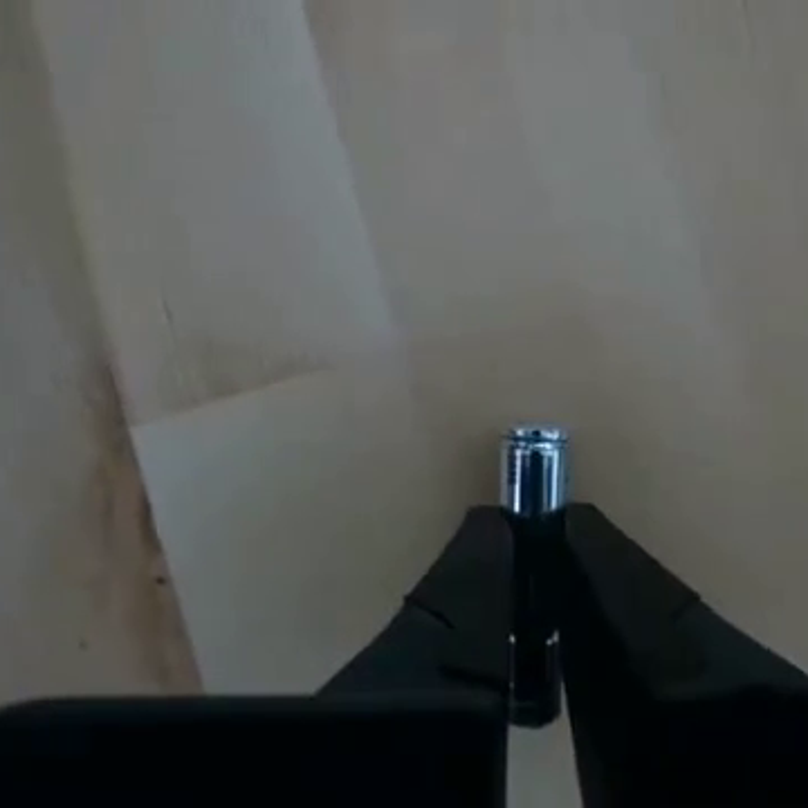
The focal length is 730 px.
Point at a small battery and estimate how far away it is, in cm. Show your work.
Position in the image: (533, 474)
Opposite edges: (534, 425), (534, 726)
Span in the image = 726 - 425 = 301 px
True span: about 4.1 cm
Distance = focal length * true span / span in the image = 730 * 4.1 / 301 = 9.9 cm
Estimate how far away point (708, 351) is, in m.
0.107
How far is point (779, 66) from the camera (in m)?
0.105
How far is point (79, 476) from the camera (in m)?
0.116
